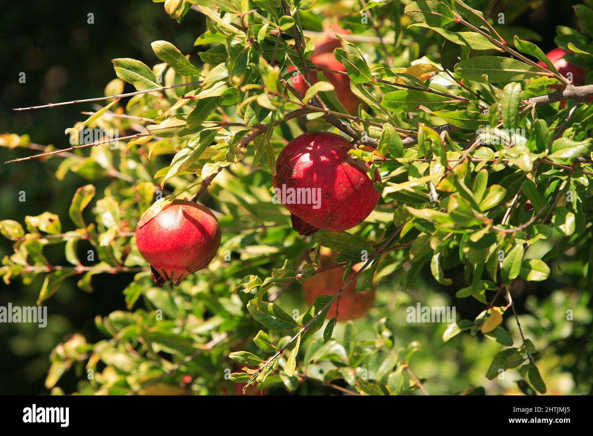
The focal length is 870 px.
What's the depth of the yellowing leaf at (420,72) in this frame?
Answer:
76.3 centimetres
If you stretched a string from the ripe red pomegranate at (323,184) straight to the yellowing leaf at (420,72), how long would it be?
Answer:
15.9 centimetres
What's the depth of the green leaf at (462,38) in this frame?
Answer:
70.8 centimetres
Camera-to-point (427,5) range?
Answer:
69.6 centimetres
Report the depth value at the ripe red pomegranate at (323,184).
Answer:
67.9 centimetres
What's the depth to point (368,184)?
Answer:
69.5 centimetres
